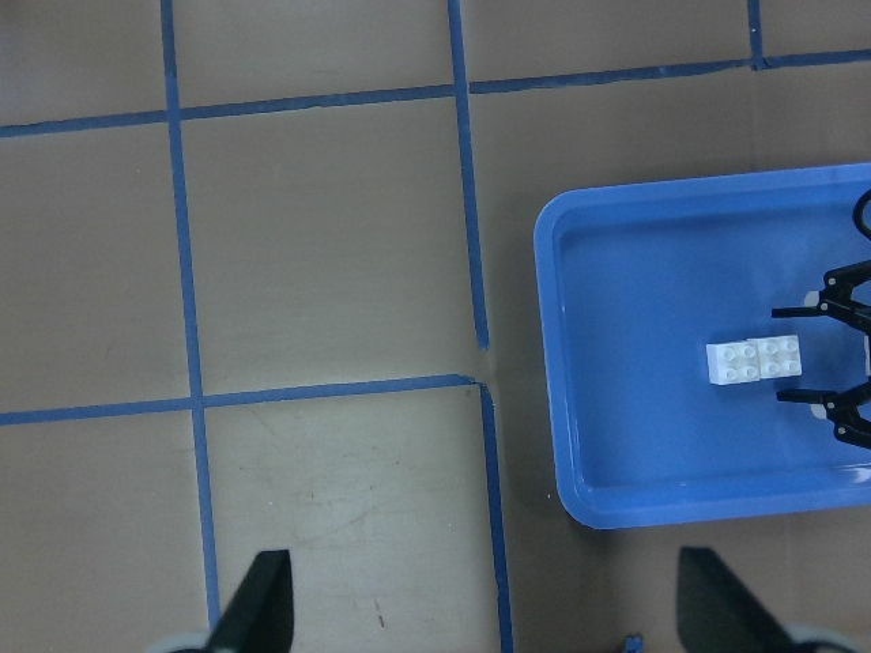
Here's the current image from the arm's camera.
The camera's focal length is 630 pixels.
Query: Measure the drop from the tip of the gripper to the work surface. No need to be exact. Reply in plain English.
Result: To bring its tips level with the work surface, the hand must descend 36 cm.
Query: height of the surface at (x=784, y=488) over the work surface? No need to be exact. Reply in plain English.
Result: The surface at (x=784, y=488) is 2 cm above the work surface.
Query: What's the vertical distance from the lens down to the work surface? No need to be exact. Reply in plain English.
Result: The camera is 52 cm above the work surface.
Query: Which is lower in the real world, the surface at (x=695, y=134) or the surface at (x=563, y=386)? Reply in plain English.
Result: Of the surface at (x=695, y=134) and the surface at (x=563, y=386), the surface at (x=695, y=134) is lower.
